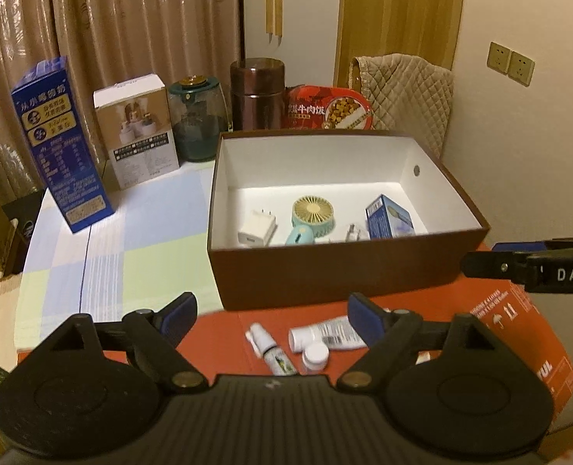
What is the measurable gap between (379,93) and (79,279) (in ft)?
2.596

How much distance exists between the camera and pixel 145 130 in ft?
1.492

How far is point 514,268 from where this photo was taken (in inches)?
5.31

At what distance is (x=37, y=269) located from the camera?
1.162 feet

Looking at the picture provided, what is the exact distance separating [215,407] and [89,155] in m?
0.457

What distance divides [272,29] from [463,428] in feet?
3.671

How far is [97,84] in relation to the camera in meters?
1.010

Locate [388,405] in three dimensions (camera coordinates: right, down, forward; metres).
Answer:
(0.022, 0.037, 0.051)

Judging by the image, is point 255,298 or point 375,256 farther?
point 255,298

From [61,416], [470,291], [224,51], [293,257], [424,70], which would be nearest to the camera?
[61,416]

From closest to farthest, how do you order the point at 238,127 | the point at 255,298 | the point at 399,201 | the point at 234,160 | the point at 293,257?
1. the point at 293,257
2. the point at 255,298
3. the point at 234,160
4. the point at 399,201
5. the point at 238,127

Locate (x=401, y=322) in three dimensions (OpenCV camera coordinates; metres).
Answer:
(0.039, 0.030, 0.089)

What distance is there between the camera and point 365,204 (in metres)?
0.499

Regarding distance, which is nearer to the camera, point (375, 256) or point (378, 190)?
point (375, 256)

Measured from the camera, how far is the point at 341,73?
0.658m

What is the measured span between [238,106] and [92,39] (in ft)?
3.373

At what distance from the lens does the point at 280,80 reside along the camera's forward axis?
504 millimetres

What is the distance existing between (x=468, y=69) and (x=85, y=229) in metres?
1.168

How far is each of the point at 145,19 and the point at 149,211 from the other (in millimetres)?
1085

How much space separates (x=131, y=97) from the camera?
1.315ft

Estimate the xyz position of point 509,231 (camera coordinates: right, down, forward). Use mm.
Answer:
(776, 1, 780)

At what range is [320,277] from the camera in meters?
0.314

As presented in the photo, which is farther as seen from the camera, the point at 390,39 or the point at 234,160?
the point at 390,39
